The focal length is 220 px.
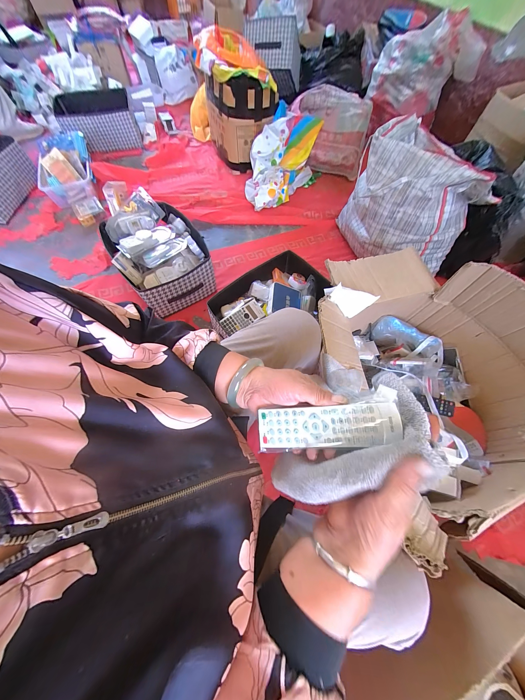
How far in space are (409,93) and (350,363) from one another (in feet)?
5.844

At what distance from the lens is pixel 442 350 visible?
2.299ft

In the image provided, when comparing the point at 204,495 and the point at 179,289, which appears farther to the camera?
the point at 179,289

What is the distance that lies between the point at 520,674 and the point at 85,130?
3039mm

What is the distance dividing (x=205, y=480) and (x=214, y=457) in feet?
0.076

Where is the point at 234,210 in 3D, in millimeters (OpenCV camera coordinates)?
(-161, -792, 1276)

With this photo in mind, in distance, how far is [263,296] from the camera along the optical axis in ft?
2.700

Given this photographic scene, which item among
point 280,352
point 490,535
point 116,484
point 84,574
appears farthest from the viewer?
point 490,535

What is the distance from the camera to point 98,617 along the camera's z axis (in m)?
0.118

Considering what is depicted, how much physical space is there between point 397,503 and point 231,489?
0.494 ft

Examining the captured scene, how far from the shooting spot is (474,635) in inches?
13.26

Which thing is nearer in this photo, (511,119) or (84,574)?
(84,574)

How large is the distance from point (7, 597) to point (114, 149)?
2.333 m

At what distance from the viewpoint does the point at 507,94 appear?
1.032 m

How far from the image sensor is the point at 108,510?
14.9 cm

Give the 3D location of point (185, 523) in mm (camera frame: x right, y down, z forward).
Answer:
(-63, 142, 183)

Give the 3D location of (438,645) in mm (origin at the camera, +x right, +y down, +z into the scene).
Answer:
(264, 443, 338)

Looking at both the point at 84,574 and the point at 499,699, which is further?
the point at 499,699

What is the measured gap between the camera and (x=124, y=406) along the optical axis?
0.594 feet

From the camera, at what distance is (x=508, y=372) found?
0.580m

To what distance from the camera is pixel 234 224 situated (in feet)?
4.047

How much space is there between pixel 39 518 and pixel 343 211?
136.3 cm

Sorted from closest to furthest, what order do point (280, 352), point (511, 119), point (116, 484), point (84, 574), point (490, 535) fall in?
1. point (84, 574)
2. point (116, 484)
3. point (280, 352)
4. point (490, 535)
5. point (511, 119)
